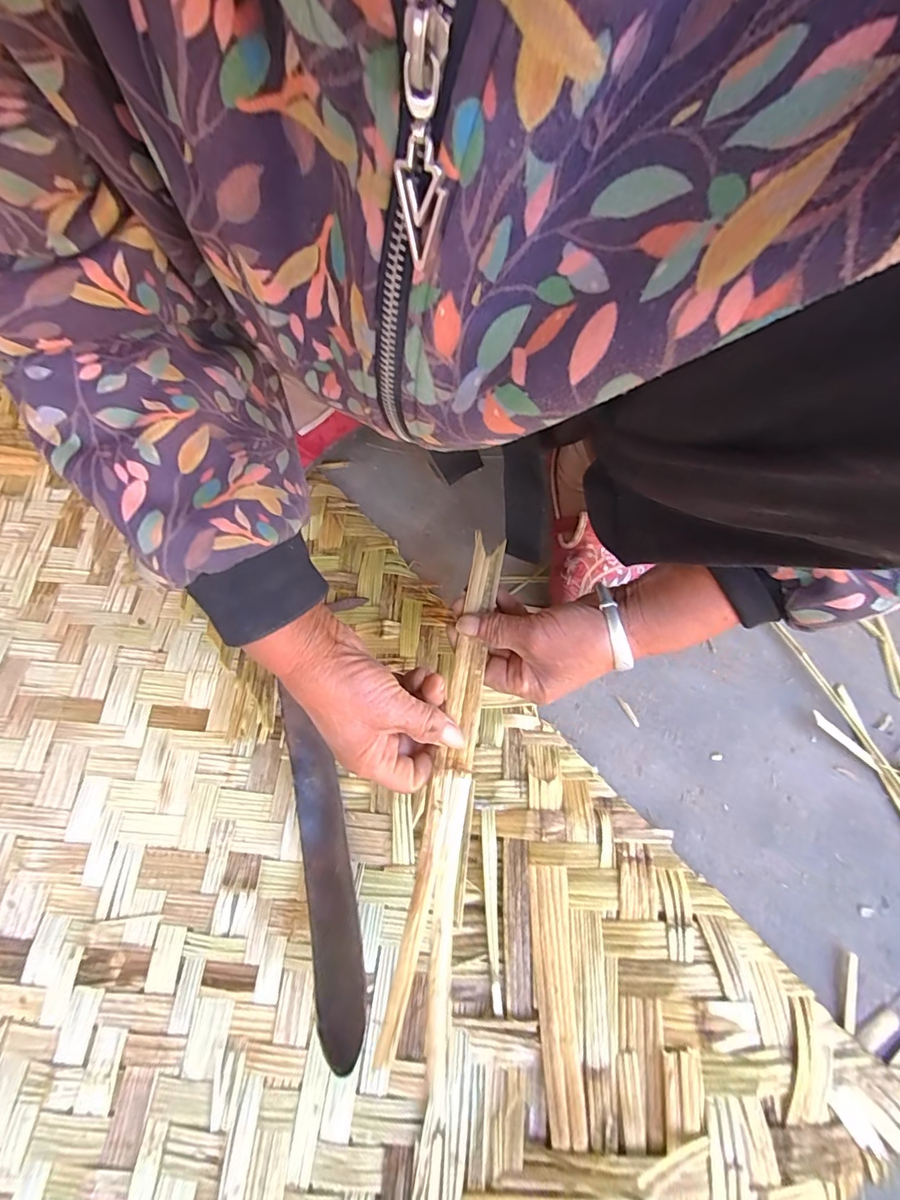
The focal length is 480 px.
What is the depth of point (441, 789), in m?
0.313
